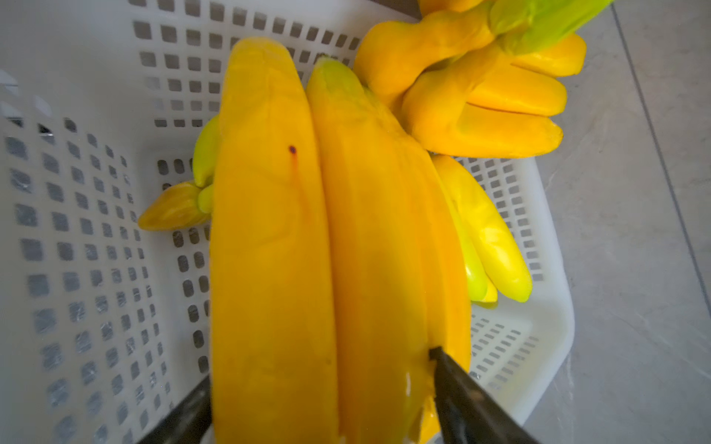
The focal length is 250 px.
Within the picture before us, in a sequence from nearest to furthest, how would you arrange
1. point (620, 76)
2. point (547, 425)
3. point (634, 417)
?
point (620, 76) → point (634, 417) → point (547, 425)

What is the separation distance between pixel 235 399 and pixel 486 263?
18.9 centimetres

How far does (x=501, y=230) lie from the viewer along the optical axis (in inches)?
7.47

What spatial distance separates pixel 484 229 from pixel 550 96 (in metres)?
0.094

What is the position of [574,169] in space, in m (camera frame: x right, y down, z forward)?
(0.239, -0.051, 0.255)

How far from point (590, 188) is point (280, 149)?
1.045ft

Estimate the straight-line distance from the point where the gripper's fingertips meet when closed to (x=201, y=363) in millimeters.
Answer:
129

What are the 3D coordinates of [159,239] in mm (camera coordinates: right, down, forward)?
(-123, 11, 167)

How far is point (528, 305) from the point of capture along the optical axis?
0.244m

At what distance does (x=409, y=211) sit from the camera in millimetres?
90

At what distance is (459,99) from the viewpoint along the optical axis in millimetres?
130

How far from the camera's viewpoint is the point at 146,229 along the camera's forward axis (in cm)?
15.4

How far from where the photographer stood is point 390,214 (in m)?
0.084

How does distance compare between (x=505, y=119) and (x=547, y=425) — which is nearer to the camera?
(x=505, y=119)

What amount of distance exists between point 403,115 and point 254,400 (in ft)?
0.458

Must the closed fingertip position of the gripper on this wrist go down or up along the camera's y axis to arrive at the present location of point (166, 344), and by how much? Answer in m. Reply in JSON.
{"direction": "down", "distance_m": 0.022}

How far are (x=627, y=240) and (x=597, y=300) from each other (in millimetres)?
66

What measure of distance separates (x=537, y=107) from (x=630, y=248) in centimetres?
18.4

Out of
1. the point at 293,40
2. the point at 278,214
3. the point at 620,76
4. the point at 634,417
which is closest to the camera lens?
the point at 278,214

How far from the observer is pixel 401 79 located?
132mm

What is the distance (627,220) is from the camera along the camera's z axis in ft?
0.767

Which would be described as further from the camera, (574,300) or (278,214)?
(574,300)

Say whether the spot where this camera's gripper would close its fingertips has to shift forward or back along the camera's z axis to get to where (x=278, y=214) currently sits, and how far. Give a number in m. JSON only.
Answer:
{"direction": "back", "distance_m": 0.023}

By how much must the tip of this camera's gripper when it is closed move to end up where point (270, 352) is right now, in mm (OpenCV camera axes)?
(-19, -19, -30)

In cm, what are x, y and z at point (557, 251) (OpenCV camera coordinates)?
(20.6, 2.6, 23.7)

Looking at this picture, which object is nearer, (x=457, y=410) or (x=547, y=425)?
(x=457, y=410)

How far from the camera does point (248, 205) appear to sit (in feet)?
0.235
